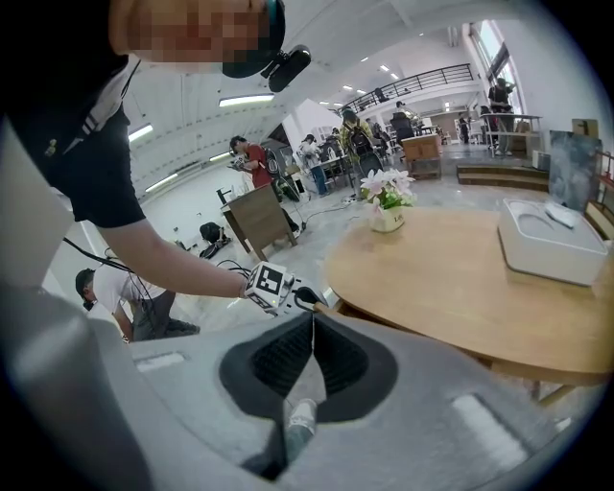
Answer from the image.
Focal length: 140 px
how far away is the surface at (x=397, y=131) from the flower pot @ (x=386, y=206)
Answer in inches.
142.9in.
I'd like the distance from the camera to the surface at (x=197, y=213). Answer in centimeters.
430.2cm.
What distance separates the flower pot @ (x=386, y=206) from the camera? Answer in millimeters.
415mm.
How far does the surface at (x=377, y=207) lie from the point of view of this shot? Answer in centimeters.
39.2cm.
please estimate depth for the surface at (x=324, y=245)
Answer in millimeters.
1526mm.
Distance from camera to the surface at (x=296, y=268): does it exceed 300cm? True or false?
False.
